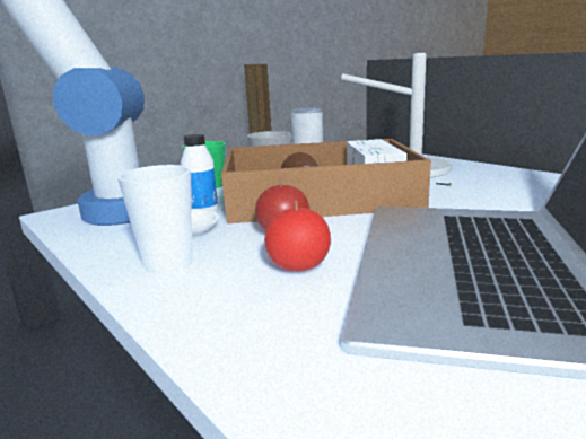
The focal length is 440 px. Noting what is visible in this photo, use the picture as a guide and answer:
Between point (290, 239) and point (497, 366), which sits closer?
point (497, 366)

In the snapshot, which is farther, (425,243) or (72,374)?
(72,374)

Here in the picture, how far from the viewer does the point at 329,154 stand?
31.68 inches

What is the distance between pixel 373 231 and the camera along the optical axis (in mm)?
540

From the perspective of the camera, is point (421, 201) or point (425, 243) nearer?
point (425, 243)

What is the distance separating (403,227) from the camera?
1.802 feet

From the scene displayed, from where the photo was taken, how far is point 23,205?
5.992 feet

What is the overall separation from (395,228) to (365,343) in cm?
24.5

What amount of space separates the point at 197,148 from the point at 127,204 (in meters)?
0.194

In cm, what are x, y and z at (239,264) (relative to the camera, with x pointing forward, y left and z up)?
(50.1, 6.0, -5.1)

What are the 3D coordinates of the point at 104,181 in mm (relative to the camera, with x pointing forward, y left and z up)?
(649, 273, 56)

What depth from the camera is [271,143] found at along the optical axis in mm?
837

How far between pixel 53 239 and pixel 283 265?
0.348m

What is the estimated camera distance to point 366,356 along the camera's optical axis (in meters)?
0.331

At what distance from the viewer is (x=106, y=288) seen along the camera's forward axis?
465mm

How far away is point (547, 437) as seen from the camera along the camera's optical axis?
252 millimetres

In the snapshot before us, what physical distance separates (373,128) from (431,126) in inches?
7.40
